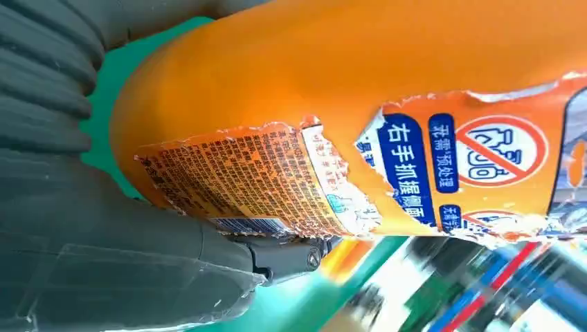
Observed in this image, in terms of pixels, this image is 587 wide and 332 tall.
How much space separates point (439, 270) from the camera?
0.819m

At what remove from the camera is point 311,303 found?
23.75 inches

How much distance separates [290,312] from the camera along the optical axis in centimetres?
56.9

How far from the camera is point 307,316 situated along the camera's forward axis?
0.625 m

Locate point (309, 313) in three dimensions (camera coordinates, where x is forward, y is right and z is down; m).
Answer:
(0.624, 0.031, 0.305)

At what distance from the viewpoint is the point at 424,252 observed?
740 millimetres

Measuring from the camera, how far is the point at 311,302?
601 mm

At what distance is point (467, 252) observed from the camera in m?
0.819

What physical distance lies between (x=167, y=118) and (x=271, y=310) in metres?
0.499

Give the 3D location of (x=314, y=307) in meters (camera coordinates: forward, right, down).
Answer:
(0.624, 0.043, 0.292)

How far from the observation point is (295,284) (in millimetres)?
523

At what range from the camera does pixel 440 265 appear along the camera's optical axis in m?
0.818

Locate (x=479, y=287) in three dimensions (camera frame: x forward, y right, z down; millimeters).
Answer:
(1945, 1215, 784)
